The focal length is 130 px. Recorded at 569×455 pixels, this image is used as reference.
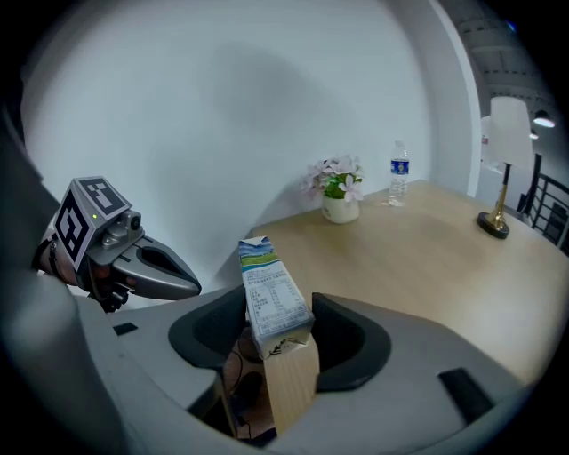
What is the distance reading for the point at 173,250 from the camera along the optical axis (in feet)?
1.582

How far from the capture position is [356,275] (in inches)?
8.94

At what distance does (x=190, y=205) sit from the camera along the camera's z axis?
1.410 feet

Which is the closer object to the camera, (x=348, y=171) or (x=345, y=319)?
(x=345, y=319)

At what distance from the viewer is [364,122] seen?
40.8cm

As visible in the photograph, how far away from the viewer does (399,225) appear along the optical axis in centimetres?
31.0

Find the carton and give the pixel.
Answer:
(272, 299)

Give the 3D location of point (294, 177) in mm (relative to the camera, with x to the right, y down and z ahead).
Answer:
(43, -171, 459)

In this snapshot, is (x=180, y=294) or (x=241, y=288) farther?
(x=180, y=294)

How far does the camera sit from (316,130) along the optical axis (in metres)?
0.402

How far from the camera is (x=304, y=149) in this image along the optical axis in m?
0.425

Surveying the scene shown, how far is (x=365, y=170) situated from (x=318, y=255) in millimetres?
455

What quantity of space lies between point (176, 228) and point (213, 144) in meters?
0.350

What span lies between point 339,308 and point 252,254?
0.083 m

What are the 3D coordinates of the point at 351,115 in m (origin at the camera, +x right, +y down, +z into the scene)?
(0.264, -0.417, 0.393)

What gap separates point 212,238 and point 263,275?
0.475 meters

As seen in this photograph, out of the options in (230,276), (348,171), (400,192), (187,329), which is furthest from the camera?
(230,276)

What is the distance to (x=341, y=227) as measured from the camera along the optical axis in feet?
1.219
